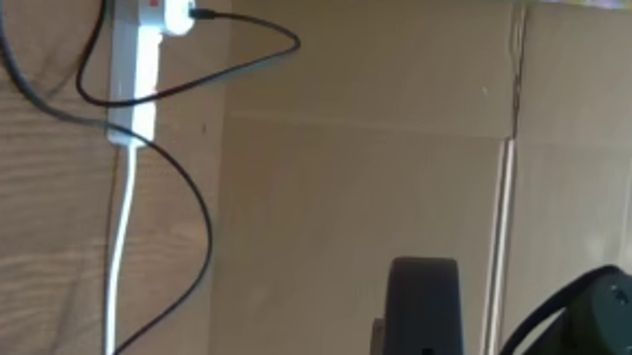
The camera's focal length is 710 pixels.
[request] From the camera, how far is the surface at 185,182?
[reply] 89.4 cm
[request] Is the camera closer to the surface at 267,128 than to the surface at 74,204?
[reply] Nope
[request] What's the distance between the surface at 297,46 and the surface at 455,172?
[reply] 30.8 cm
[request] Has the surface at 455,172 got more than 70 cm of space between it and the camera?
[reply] Yep
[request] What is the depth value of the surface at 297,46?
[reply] 108.7 cm
